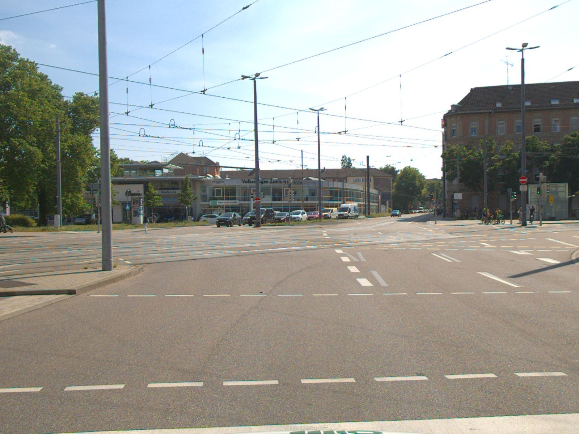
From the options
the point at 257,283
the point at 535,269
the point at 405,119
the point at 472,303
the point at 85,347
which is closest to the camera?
the point at 85,347

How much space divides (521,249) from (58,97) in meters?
69.5

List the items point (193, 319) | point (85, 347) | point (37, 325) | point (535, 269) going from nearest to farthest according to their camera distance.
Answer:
point (85, 347) → point (37, 325) → point (193, 319) → point (535, 269)

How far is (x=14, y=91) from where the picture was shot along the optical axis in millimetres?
65734

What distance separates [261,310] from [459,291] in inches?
176

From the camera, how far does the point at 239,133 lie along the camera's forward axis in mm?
37825

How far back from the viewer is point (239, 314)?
9.00m

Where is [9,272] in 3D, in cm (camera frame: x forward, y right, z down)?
(1562, -736, 140)

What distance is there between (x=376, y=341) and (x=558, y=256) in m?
15.4

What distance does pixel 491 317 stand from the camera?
8.80 meters

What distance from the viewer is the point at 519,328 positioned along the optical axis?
7.87 m

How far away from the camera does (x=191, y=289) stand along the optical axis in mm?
11886

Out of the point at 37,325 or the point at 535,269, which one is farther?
the point at 535,269

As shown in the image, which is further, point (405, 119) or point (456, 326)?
point (405, 119)

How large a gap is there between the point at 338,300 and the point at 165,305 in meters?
3.05

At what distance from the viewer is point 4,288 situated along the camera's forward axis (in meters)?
11.2

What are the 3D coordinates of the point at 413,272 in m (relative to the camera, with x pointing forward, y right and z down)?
(15.28, 3.26, 1.40)

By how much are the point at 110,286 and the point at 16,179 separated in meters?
58.7

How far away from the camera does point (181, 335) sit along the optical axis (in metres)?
7.34

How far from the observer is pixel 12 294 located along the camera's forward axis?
10.8 metres

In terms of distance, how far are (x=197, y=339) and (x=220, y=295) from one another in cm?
398

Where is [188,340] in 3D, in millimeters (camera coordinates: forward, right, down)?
(7090, -1218, 1414)

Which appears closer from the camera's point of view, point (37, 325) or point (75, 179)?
point (37, 325)
